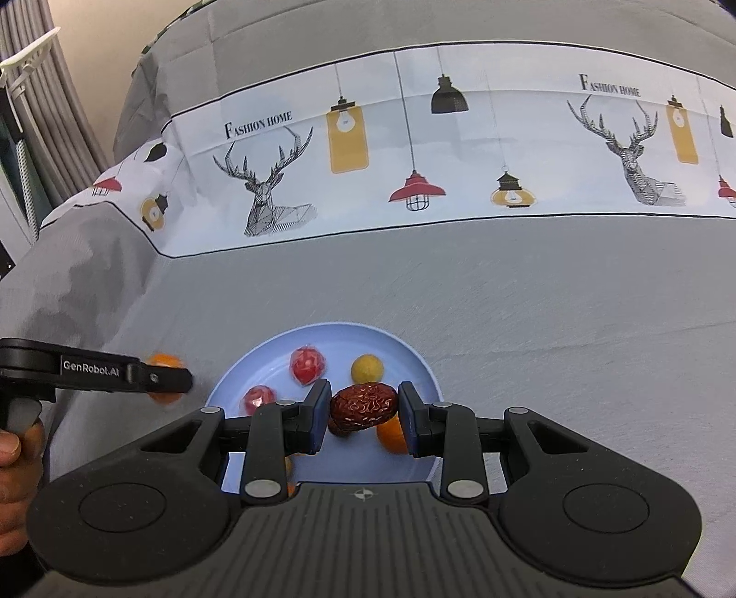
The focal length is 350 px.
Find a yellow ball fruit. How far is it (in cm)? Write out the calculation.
Location: (366, 368)
Edges: (351, 370), (383, 366)
Span in the image = sqrt((383 - 351)^2 + (370 - 366)^2) = 32 px
Real span: about 2.7 cm
Depth = focal length * real span / span in the image = 350 * 2.7 / 32 = 29.5 cm
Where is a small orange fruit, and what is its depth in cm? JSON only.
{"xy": [389, 433], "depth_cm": 22.4}
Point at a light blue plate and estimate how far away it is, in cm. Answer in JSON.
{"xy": [353, 459], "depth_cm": 23.7}
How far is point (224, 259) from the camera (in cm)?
48.4
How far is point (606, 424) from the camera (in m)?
0.203
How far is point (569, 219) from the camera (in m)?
0.386
